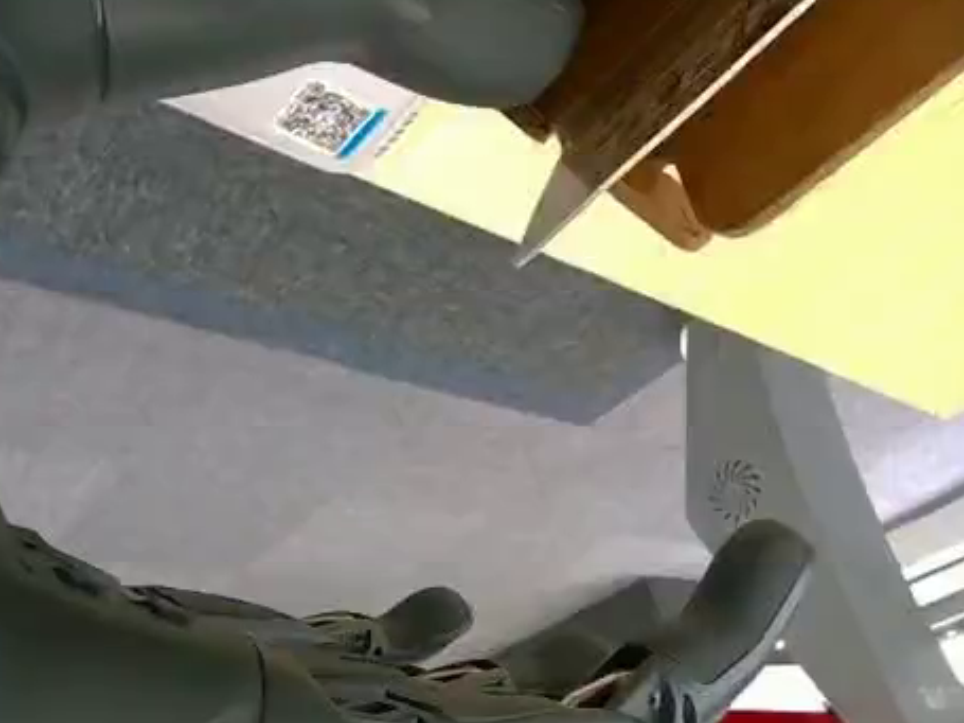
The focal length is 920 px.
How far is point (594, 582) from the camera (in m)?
3.277
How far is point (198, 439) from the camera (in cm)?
188.8
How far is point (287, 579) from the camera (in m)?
2.621
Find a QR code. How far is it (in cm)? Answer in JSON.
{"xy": [327, 115], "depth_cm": 25.7}
